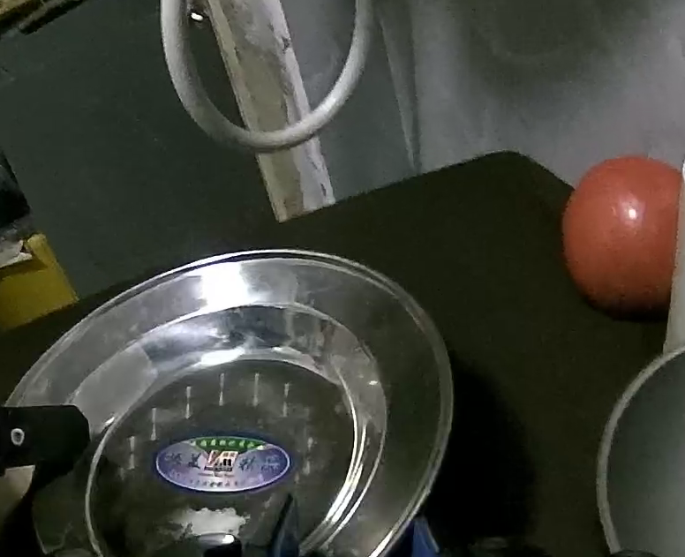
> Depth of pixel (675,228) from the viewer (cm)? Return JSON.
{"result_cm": 23.9}
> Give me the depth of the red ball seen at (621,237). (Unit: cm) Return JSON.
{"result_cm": 24.9}
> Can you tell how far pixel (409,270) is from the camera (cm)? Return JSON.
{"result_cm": 34.5}
